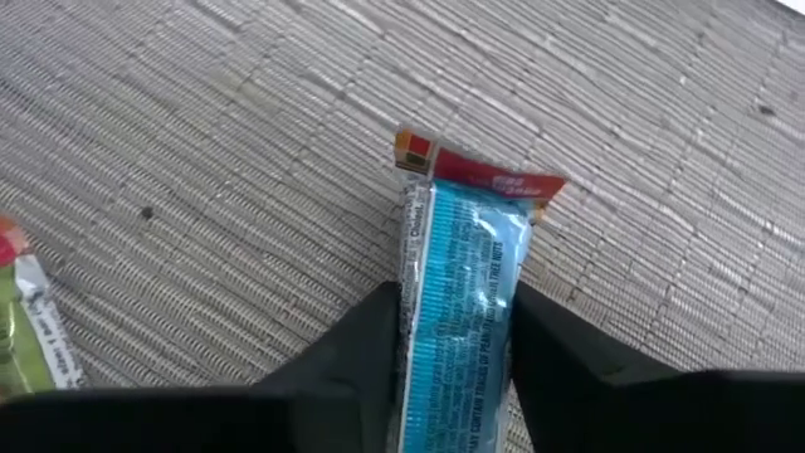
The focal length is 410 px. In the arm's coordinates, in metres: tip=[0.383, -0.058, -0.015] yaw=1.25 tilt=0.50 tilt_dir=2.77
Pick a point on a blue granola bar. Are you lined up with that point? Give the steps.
Blue granola bar: at (459, 272)
Where the gripper would land: (446, 297)
Offset right in the image ≈ 0.001 m
Offset up in the image ≈ 0.006 m
Image right, in the arm's axes = (cos(yaw), sin(yaw)) = (cos(1.25), sin(1.25)) = (0.315, 0.949)
Image up, in the arm's axes = (-sin(yaw), cos(yaw)) = (-0.949, 0.315)
Move = offset right × image right + offset up × image up = 0.001 × (0.315, 0.949) + 0.006 × (-0.949, 0.315) = (-0.005, 0.003) m
Goal = tip + move = (0.383, -0.058) + (-0.005, 0.003) = (0.378, -0.055) m
Length of the move = √((-0.005)² + 0.003²) = 0.006 m
Lined up (within 0.02 m)? 0.006 < 0.02, so yes
